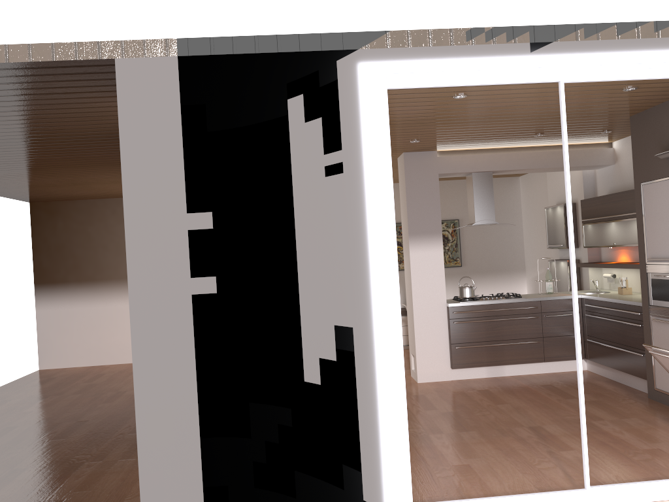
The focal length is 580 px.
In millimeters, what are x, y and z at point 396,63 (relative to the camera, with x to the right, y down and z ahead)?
(355, -1070, 3301)

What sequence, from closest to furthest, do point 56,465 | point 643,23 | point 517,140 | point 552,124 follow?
1. point 643,23
2. point 56,465
3. point 552,124
4. point 517,140

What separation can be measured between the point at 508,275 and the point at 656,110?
4.99 metres

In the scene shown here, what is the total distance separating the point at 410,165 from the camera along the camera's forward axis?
6791 millimetres

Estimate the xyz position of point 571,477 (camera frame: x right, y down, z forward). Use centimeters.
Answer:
(155, 148, 379)

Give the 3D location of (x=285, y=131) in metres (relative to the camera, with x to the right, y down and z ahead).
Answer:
(-0.27, -0.67, 3.25)

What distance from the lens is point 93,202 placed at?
30.9 ft

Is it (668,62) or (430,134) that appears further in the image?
(430,134)

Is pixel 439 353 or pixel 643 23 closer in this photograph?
pixel 643 23

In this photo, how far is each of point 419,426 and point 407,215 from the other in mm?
2591

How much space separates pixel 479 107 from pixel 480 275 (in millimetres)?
5391

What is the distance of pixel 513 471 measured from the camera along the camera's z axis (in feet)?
12.9

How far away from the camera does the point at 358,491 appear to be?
3.25 m

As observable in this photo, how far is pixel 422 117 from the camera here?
5.06m

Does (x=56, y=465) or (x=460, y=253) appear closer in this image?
(x=56, y=465)

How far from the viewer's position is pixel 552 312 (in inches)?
268

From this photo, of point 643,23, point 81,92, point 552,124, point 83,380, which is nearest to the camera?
point 643,23

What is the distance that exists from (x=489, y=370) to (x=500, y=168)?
94.0 inches

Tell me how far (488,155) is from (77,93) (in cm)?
465

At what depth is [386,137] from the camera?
131 inches

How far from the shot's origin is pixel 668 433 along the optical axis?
451cm

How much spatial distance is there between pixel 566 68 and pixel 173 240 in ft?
8.11

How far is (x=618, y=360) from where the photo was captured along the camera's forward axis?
6101 mm
